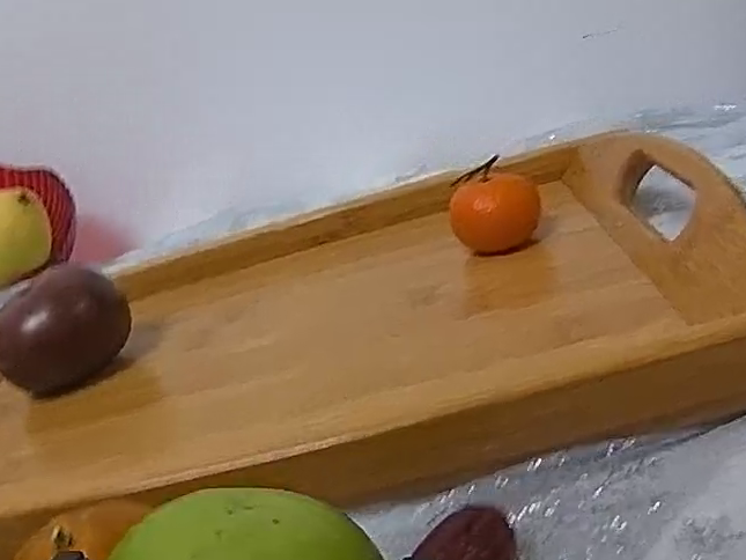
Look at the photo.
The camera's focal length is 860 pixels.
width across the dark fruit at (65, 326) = 66 mm
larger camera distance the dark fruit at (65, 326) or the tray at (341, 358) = the dark fruit
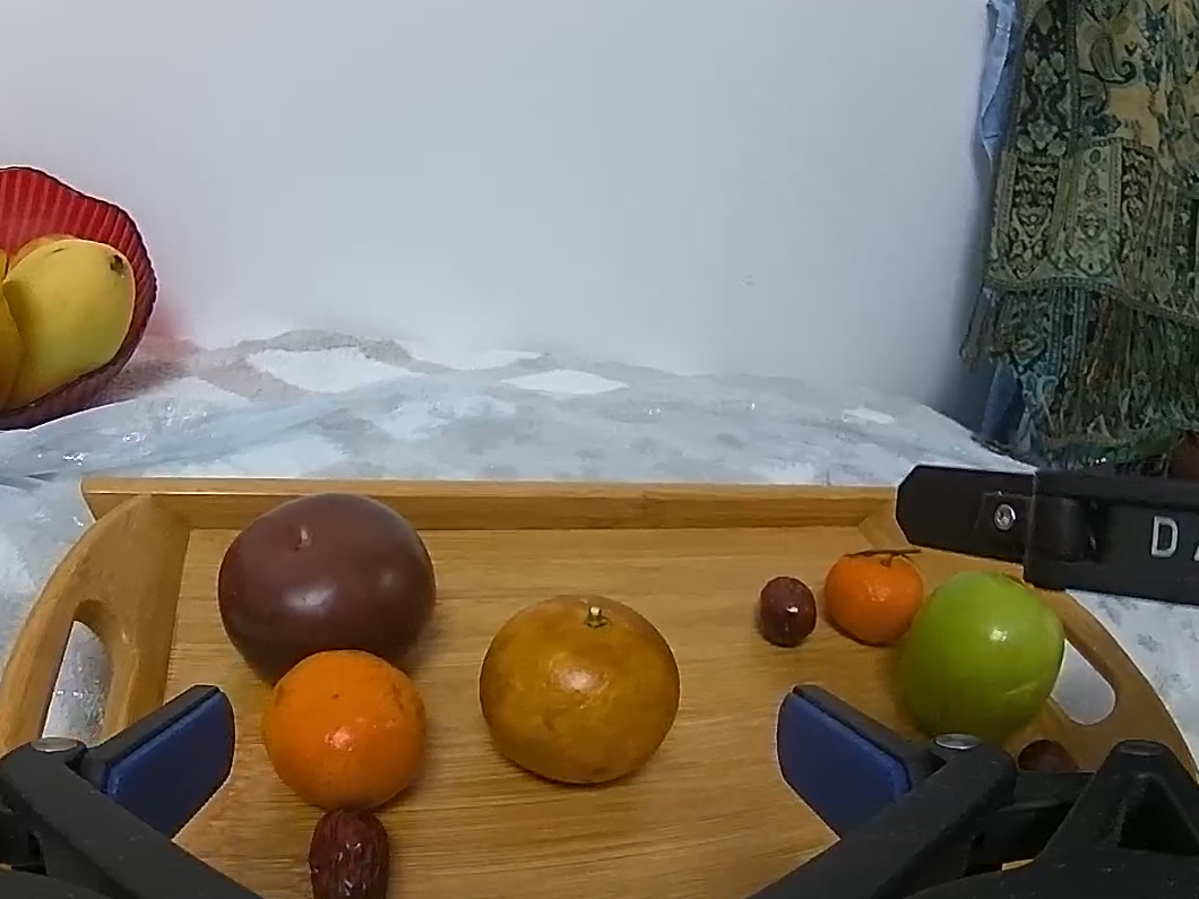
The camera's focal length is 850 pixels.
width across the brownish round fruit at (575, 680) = 53 mm
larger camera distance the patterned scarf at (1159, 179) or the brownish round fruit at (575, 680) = the patterned scarf
